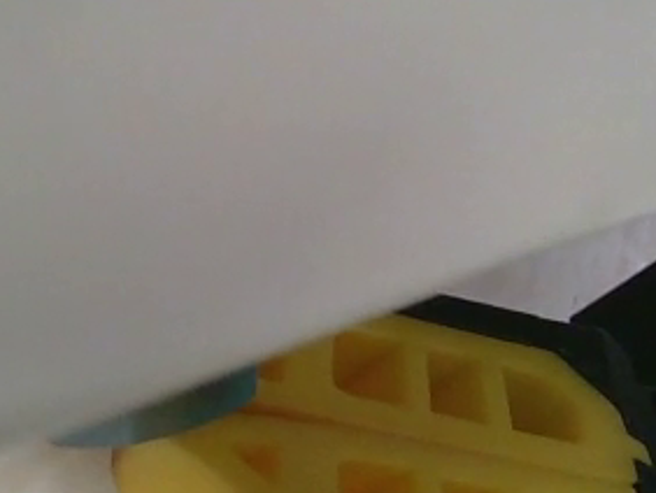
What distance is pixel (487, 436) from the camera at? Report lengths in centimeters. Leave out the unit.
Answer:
12.0
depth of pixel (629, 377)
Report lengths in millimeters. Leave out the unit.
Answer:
138
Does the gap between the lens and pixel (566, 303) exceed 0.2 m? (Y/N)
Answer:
Y.
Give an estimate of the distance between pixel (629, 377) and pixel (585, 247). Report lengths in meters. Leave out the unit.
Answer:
0.185
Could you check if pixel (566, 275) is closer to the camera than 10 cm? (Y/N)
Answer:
N.
